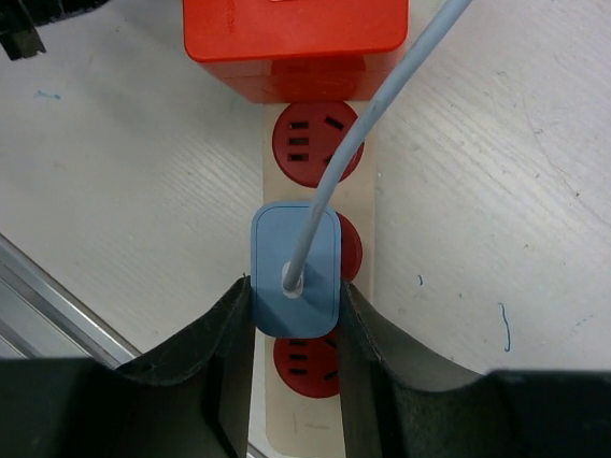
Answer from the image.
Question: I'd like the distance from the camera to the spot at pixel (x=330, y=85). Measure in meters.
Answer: 0.141 m or so.

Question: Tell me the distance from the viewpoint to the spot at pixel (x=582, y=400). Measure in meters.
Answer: 0.033 m from the camera.

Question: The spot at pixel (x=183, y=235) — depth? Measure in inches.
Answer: Around 8.6 in.

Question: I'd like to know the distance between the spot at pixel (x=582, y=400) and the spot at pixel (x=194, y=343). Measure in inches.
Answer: They're about 2.7 in apart.

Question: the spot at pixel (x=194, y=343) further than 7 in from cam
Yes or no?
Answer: no

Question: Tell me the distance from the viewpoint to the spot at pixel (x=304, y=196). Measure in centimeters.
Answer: The camera is 17.3 cm from the spot at pixel (x=304, y=196).

